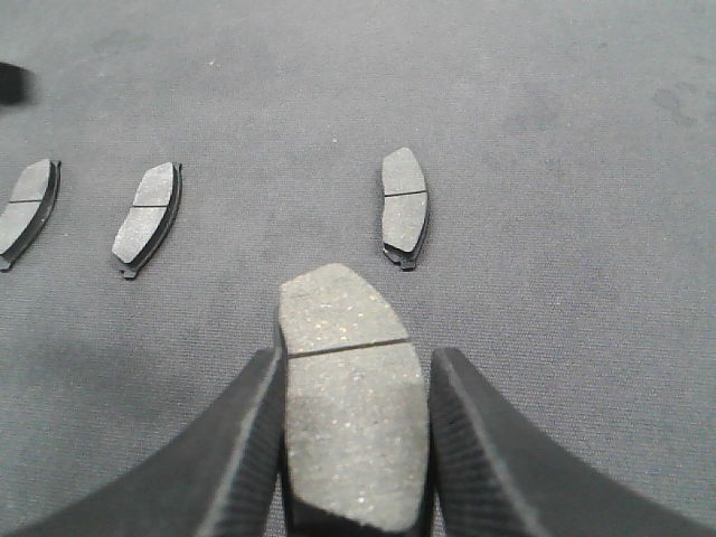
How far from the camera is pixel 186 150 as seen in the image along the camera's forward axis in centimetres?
50.4

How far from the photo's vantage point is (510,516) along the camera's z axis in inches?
2.69

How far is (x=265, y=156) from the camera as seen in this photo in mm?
486

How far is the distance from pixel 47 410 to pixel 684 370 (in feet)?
1.35

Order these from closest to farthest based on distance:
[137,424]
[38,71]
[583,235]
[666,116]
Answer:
[137,424], [583,235], [666,116], [38,71]

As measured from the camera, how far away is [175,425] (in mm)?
365

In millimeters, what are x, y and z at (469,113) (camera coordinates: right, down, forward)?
(96, -119, 480)

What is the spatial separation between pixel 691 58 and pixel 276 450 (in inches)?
20.38

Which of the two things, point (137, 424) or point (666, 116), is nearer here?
point (137, 424)

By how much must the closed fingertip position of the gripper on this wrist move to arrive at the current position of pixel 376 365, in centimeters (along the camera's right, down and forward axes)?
(0.5, -0.2, 2.0)

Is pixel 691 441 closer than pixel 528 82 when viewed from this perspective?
Yes

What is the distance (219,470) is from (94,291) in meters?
0.40

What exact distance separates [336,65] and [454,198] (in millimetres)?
202

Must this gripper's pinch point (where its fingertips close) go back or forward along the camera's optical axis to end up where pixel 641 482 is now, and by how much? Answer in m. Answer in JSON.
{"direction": "forward", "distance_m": 0.188}

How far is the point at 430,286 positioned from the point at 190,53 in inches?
14.83

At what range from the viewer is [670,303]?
1.184 feet

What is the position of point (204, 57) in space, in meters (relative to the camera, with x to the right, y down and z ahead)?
(-0.158, -0.201, 0.578)

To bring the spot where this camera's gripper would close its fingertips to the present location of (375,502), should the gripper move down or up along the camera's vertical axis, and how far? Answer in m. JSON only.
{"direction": "down", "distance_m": 0.019}

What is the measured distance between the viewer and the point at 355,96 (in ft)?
1.68

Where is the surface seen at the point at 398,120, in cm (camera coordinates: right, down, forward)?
(3.6, -11.6, 48.7)

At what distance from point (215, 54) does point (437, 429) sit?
0.55m

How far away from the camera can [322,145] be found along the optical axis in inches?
19.01

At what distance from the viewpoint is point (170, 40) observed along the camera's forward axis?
1.978ft

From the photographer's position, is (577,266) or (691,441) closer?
(691,441)

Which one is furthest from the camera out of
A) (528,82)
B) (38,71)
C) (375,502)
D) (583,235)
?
(38,71)

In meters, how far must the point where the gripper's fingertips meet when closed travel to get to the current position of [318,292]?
0.05

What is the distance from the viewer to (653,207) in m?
0.40
